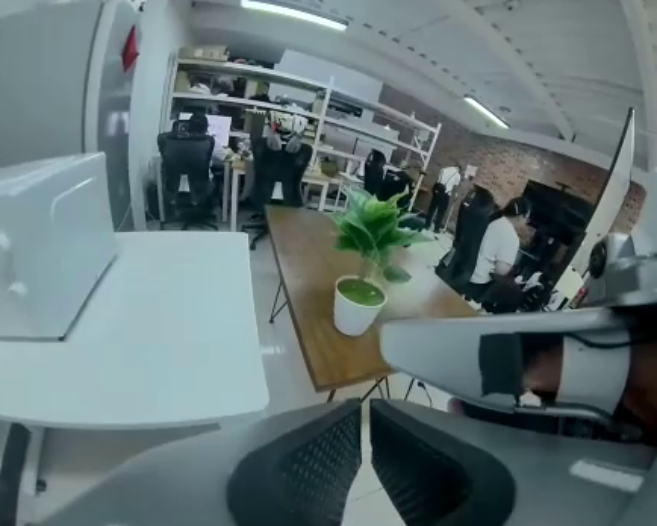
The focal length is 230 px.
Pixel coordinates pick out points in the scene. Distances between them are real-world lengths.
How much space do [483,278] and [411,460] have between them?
1795 millimetres

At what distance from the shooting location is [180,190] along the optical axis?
214.1cm

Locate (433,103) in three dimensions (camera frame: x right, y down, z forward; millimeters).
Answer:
(1990, -3306, 3910)

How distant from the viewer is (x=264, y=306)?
5.342ft

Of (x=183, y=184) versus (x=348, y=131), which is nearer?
(x=183, y=184)

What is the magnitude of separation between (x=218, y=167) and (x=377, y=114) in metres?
2.785

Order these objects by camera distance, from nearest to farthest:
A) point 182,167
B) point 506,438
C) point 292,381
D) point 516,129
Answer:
point 506,438, point 292,381, point 182,167, point 516,129

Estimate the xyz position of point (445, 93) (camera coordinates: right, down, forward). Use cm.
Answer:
(208.9, -334.2, 355.7)

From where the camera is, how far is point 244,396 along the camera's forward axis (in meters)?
0.296

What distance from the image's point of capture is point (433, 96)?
12.140ft

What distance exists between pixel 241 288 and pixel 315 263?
276 millimetres

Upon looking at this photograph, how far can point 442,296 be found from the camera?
0.719 metres

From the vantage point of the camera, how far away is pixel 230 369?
33.1 centimetres

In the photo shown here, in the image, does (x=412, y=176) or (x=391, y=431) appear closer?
(x=391, y=431)

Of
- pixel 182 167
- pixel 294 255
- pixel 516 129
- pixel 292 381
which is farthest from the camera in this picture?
pixel 516 129

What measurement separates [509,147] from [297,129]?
15.408ft

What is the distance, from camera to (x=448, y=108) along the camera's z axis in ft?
12.916

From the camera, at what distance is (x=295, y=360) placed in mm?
1280

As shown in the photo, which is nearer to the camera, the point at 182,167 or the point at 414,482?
the point at 414,482

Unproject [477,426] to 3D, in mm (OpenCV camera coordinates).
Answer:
(50, 57, 56)

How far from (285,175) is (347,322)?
1853 millimetres

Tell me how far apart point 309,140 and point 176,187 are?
1.899 metres

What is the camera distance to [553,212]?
2799 mm
